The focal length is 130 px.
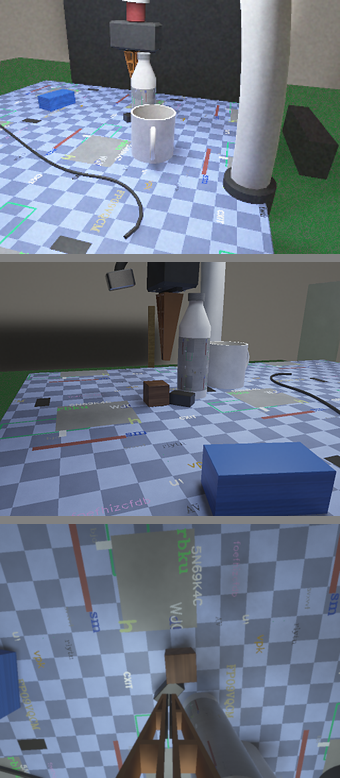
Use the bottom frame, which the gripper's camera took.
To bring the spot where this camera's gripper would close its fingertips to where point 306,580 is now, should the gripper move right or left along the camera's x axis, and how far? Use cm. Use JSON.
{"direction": "right", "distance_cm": 17.6}

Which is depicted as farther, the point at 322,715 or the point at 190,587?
the point at 322,715

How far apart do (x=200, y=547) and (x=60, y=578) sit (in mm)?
181

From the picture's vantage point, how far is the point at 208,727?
137 mm

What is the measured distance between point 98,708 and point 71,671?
0.229 ft

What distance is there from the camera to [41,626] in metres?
0.182

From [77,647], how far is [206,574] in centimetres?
20.3

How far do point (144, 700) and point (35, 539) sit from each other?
251 millimetres

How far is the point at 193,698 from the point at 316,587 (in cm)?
21.9

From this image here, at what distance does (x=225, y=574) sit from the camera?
0.167 metres

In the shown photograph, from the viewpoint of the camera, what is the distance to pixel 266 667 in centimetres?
19.4

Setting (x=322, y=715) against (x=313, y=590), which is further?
(x=322, y=715)

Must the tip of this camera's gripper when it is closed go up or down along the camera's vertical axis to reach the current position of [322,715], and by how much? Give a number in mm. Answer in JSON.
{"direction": "down", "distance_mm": 62}

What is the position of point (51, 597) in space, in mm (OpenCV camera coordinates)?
(-156, -71, 174)

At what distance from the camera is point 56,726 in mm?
218

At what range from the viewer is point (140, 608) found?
0.176 meters

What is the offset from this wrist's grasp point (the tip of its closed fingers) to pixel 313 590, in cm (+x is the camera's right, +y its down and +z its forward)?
(18.8, -12.2, 5.3)

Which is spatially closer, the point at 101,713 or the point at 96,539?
the point at 96,539

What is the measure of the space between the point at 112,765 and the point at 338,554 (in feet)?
1.497

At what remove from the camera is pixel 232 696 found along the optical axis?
0.205 meters

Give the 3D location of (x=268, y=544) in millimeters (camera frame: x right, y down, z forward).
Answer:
(119, -130, 159)

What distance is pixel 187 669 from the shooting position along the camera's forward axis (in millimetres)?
156

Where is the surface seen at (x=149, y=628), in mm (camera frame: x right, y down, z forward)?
(-28, -32, 182)

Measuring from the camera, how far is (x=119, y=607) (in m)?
0.176

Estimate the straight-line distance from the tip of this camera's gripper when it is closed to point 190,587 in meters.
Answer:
0.139
